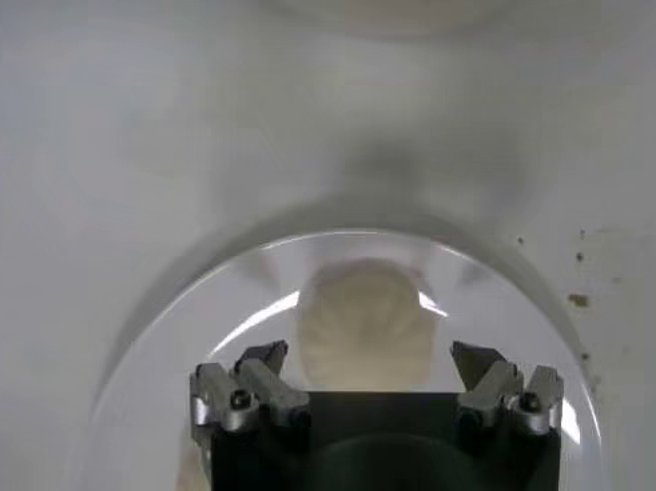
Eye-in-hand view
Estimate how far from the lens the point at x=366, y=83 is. ~29.2cm
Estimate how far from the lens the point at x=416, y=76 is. ~29.4cm
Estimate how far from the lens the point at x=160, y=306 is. ~27.7cm
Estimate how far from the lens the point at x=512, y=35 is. ~30.0cm
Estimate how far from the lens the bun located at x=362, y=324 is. ~27.1cm
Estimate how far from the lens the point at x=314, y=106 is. ~28.9cm
